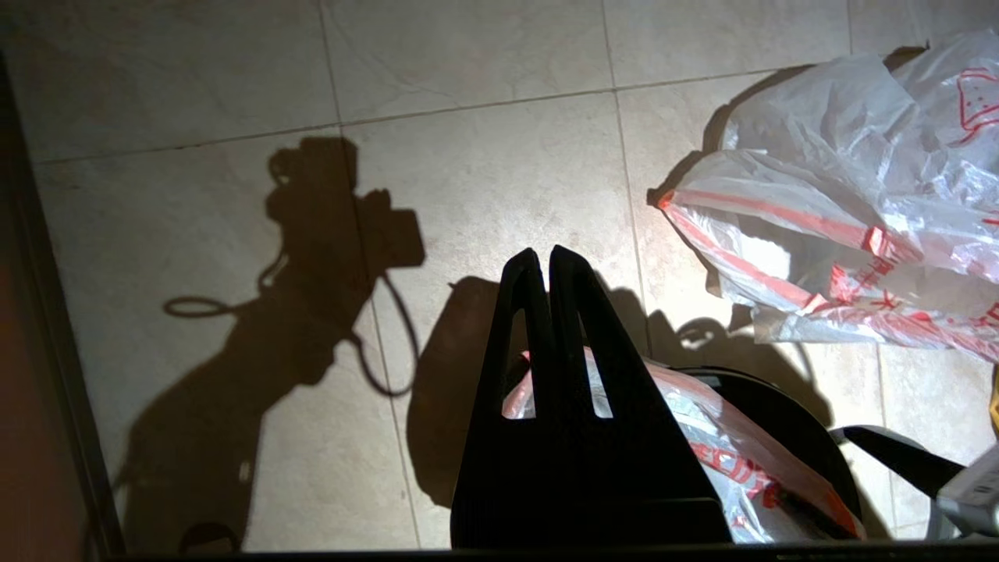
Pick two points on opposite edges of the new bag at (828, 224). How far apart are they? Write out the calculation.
True size ~ 29.8 cm
Edge pixels: (828, 62), (828, 342)
Size in the image = 342 - 62 = 280 px
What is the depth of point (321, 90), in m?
0.542
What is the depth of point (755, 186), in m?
0.485
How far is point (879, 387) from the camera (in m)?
0.648
